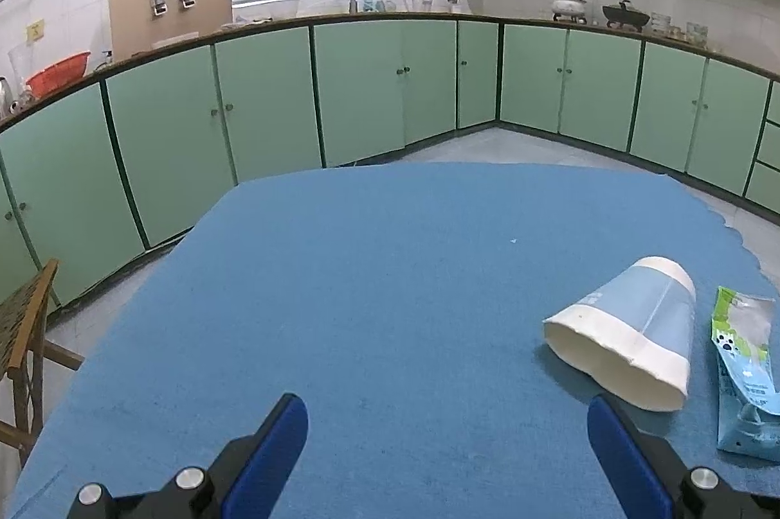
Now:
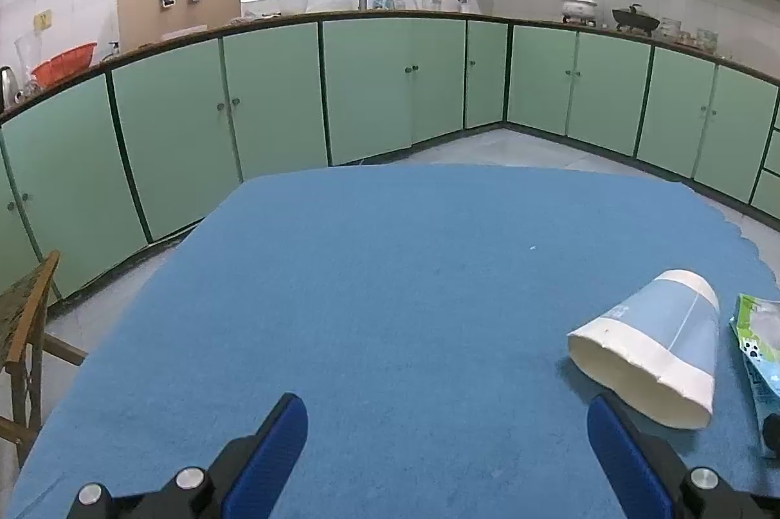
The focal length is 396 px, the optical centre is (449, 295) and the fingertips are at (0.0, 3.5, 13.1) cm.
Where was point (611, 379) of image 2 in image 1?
[587, 365]
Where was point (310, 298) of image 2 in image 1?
[301, 295]
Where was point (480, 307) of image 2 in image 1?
[460, 299]
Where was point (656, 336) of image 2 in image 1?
[629, 321]
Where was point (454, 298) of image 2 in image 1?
[436, 291]
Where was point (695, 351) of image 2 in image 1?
[668, 334]
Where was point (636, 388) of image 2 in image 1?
[613, 373]
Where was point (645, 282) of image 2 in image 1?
[621, 270]
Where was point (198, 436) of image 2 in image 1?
[195, 433]
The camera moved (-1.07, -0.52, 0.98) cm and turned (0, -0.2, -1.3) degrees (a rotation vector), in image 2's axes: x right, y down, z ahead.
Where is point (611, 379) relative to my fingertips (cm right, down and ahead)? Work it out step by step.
In image 1: (587, 365)
Lens distortion: too large to triangulate
Depth ≈ 18.4 cm
Right of the camera ≈ 8.2 cm
Down from the camera ≈ 4.3 cm
From the fingertips = (right, down, depth) − fingertips = (8.2, 4.3, 18.4) − (0.0, 3.5, 13.1) = (8.2, 0.8, 5.3) cm
Would the fingertips close on that exact spot? no
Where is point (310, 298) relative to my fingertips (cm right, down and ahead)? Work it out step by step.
In image 1: (301, 295)
Lens distortion: small
Without the rotation = (301, 295) rotated by (0, 0.2, 1.3) degrees = (303, 292)
Shift in x = 303 − 310 = -7 px, too small to triangulate
Depth ≈ 25.3 cm
Right of the camera ≈ -9.2 cm
Down from the camera ≈ 0.2 cm
From the fingertips = (right, down, depth) − fingertips = (-9.2, 0.2, 25.3) − (0.0, 3.5, 13.1) = (-9.2, -3.3, 12.2) cm
Would the fingertips close on that exact spot? no
